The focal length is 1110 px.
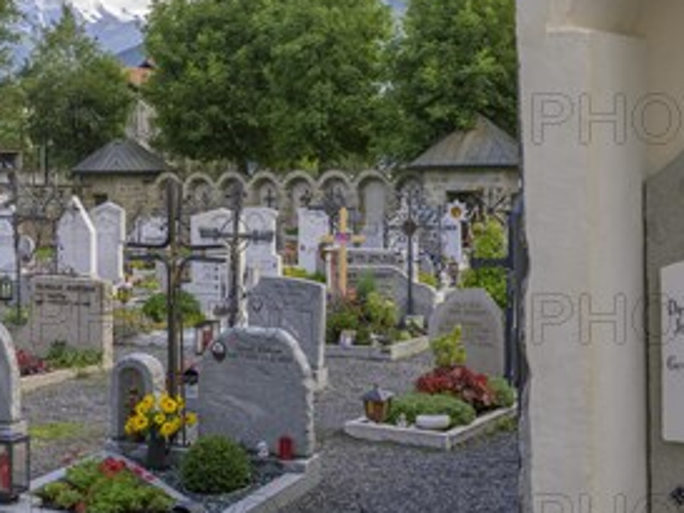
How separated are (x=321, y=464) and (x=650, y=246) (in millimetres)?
6011

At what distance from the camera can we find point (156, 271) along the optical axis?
74.3 feet

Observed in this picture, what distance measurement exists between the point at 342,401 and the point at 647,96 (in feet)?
28.8

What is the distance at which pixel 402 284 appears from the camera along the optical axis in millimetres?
18026

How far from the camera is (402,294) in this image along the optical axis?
17894mm

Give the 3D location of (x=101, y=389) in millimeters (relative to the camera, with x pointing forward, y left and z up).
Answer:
(13272, 2879, -1585)

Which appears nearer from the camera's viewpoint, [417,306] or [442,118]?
[417,306]

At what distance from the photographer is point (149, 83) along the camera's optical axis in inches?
1646

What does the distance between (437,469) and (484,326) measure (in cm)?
291

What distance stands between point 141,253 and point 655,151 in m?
6.88

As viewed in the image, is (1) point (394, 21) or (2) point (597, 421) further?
(1) point (394, 21)

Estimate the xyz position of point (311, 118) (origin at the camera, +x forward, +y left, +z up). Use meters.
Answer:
(39.09, 1.07, 4.87)

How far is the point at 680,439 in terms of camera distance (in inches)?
164

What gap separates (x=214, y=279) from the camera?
59.1 feet

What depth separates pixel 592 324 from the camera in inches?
150

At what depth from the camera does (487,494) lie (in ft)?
29.4

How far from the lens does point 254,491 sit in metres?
8.45

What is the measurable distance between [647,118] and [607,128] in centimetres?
41

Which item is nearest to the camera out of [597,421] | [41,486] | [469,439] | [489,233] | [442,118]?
[597,421]

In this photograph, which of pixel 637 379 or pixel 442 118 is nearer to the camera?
pixel 637 379

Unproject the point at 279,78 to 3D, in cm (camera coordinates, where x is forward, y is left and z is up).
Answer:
(3968, 226, 640)

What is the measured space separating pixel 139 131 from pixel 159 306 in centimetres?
5140

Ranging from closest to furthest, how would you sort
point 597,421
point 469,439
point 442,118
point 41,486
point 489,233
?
1. point 597,421
2. point 41,486
3. point 469,439
4. point 489,233
5. point 442,118
